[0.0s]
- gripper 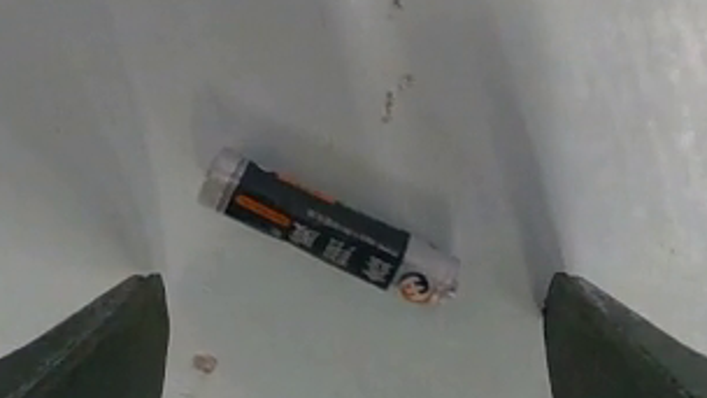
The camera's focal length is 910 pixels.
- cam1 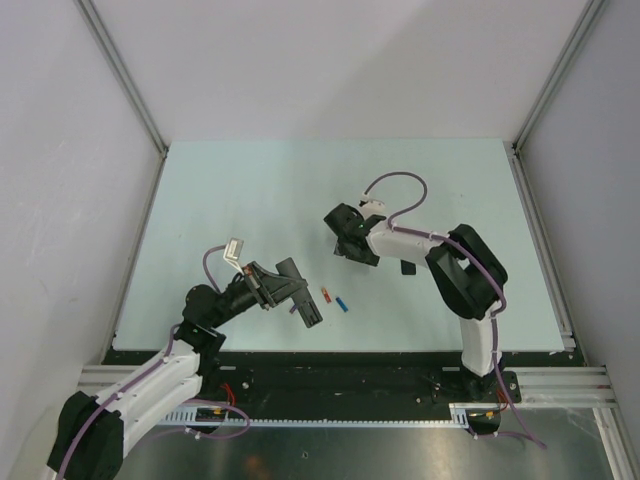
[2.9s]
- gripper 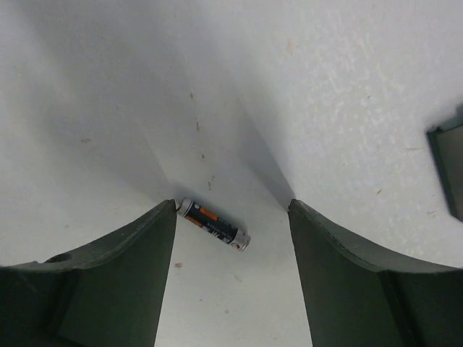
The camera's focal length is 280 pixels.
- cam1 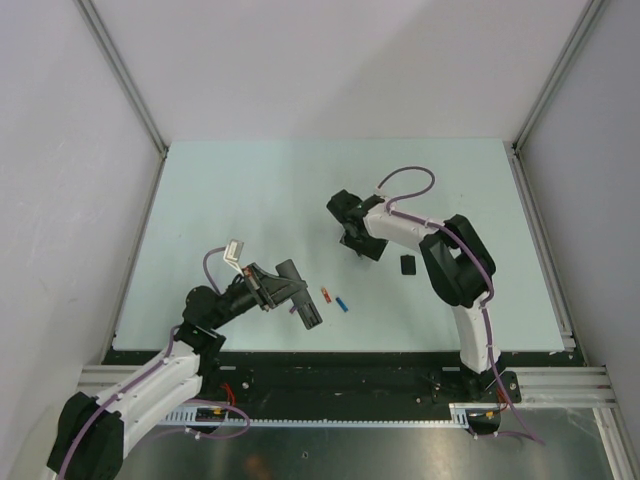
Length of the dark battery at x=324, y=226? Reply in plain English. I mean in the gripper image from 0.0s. Measured along its longest side, the dark battery at x=324, y=226 is about 46 millimetres.
